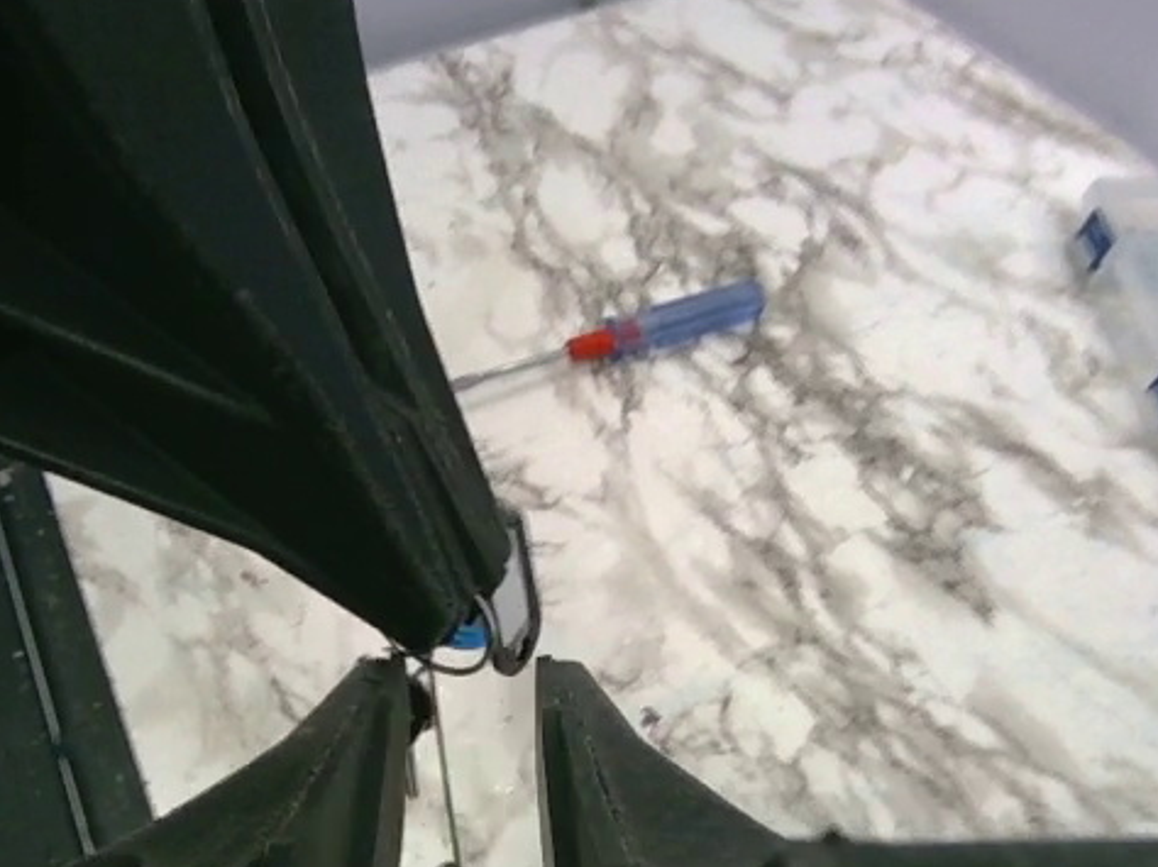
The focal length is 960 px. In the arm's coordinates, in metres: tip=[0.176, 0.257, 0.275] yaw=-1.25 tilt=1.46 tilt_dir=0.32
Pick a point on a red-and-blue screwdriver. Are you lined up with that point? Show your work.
Red-and-blue screwdriver: pixel (729, 306)
Where the gripper would land, going straight down: (473, 682)
Error right in the image: about 0.133 m
Error up in the image: about 0.350 m
Image right, in the arm's axes = (cos(yaw), sin(yaw)) = (cos(-1.25), sin(-1.25)) = (0.315, -0.949)
Image up, in the arm's axes = (-sin(yaw), cos(yaw)) = (0.949, 0.315)
Move = error right * image right + error up * image up = 0.133 * (0.315, -0.949) + 0.350 * (0.949, 0.315) = (0.374, -0.016) m
Target = tip + move = (0.176, 0.257) + (0.374, -0.016) = (0.550, 0.241) m
Length of the move = sqrt(0.374^2 + (-0.016)^2) = 0.374 m
Lined up (within 0.02 m)? 0.374 >= 0.02, so no
